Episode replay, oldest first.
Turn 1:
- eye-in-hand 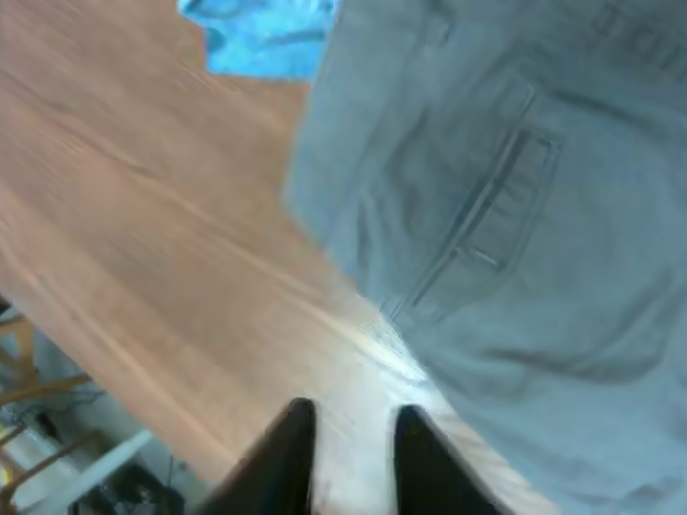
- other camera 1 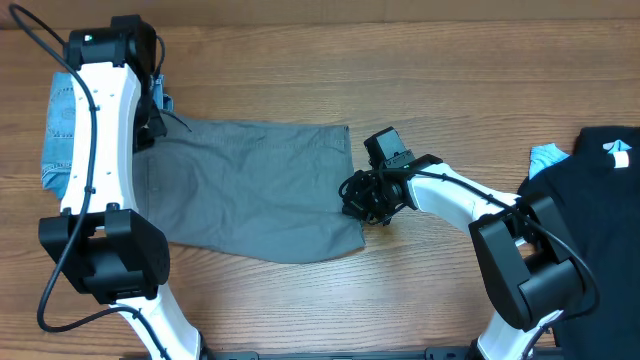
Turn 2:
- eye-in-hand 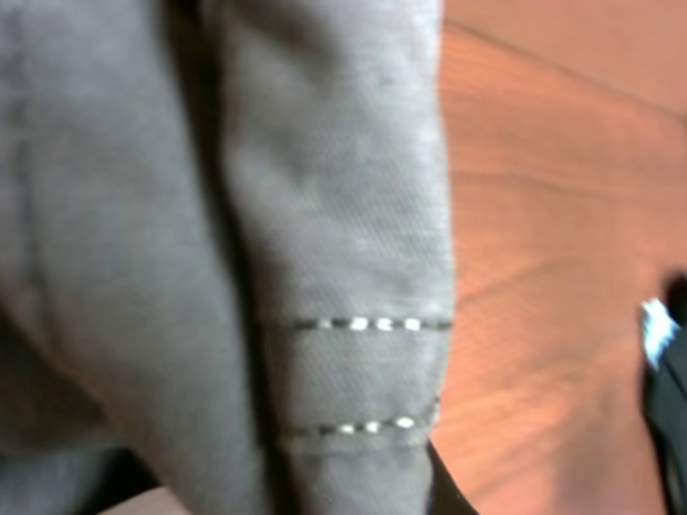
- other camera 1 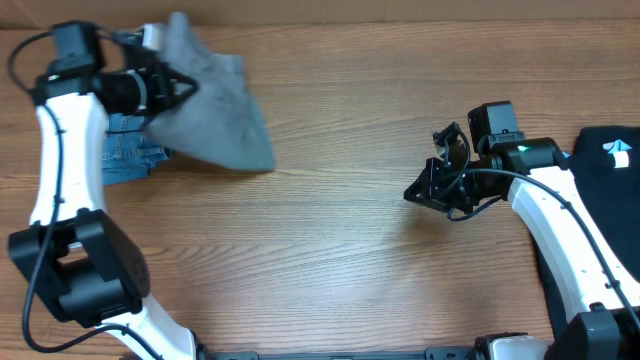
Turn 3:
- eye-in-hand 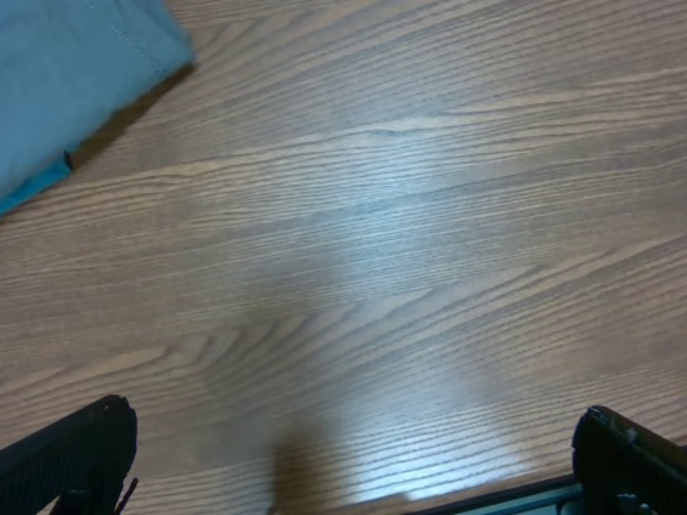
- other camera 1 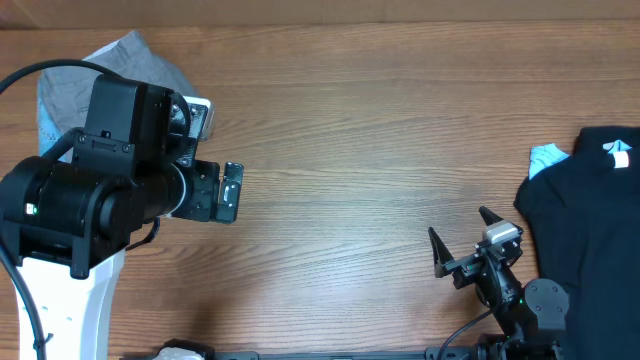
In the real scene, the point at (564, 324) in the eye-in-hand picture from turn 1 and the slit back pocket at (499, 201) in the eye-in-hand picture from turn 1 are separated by 7.9 cm, point to point.
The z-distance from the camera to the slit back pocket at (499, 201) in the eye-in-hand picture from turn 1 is 25.5 cm.
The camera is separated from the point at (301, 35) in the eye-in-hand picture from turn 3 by 44.1 cm.
